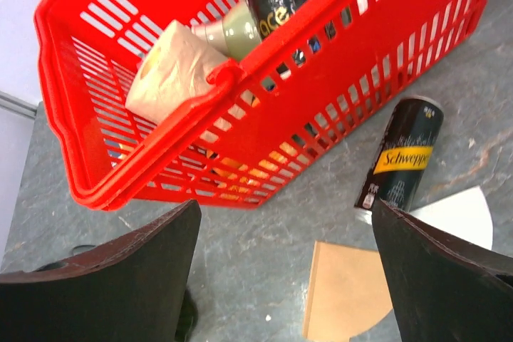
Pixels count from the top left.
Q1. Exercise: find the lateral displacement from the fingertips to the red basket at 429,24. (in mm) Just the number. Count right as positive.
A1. +144

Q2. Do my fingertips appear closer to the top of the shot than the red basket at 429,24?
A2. no

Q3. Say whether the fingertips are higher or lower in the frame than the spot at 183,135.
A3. lower

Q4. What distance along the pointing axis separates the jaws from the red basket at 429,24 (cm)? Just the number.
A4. 22.4

